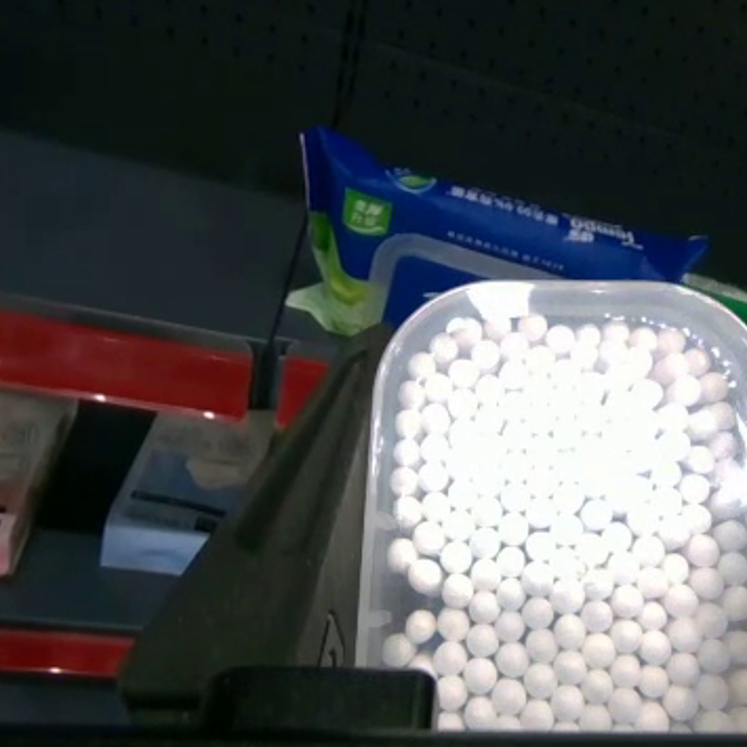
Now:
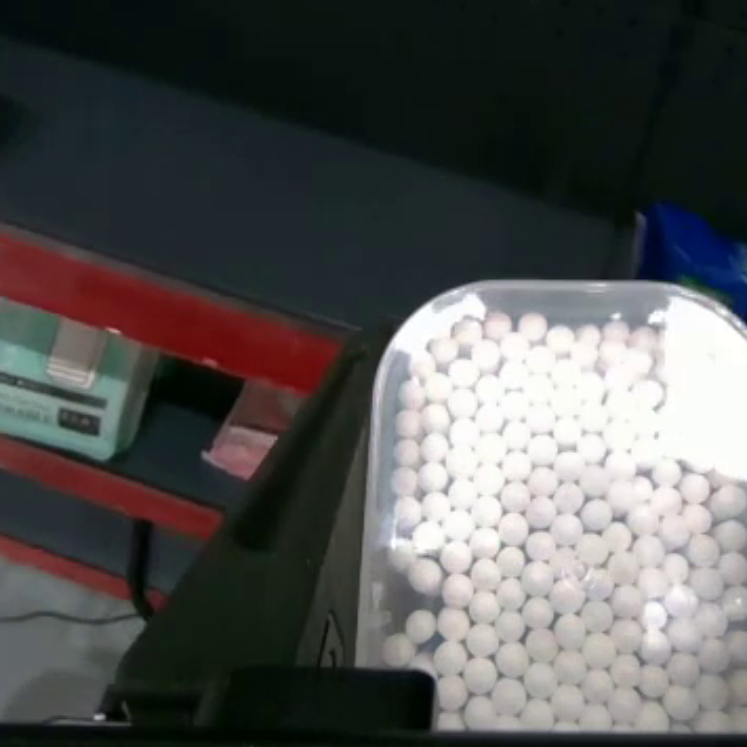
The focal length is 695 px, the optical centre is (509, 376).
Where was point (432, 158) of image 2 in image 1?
[111, 150]
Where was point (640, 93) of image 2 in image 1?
[323, 104]
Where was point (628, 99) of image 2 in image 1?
[312, 110]
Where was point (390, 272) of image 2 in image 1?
[68, 246]
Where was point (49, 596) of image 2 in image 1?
out of view
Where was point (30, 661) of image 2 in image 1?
out of view
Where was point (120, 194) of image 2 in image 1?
out of view
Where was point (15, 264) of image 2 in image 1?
out of view
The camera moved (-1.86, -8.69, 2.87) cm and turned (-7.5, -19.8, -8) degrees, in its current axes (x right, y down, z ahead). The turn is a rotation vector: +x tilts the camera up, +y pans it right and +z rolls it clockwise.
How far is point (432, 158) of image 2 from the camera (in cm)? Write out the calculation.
Match in image 1: (111, 150)
Lens distortion: small
Without the rotation = (111, 150) rotated by (7.5, 19.8, 8) degrees = (411, 43)
Shift in y = 43 - 158 = -115 px
Pixels from centre = 43 - 376 = -333 px
Depth = (focal length × move down - pixels from centre × move ahead) / shift = (695 × (-8.69) - (-333) × 2.87) / (-115) = (-6039.55 - (-955.71)) / (-115) = -5083.84 / (-115) = 44.2 cm
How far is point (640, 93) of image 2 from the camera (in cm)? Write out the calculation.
Match in image 1: (323, 104)
Lens distortion: small
Without the rotation = (323, 104) rotated by (7.5, 19.8, 8) degrees = (611, -8)
Shift in y = -8 - 93 = -101 px
Pixels from centre = -8 - 376 = -384 px
Depth = (focal length × move down - pixels from centre × move ahead) / shift = (695 × (-8.69) - (-384) × 2.87) / (-101) = (-6039.55 - (-1102.08)) / (-101) = -4937.47 / (-101) = 48.9 cm
